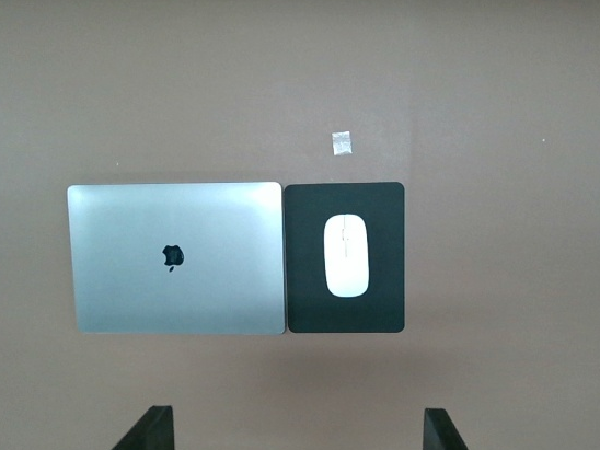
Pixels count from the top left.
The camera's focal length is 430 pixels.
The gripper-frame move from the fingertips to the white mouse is 1.5 in to the right, 2.5 in up and 16.6 in forward.
